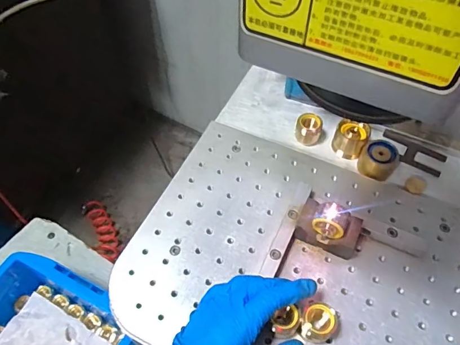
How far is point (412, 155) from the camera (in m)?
0.495
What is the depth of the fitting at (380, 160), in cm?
47.1
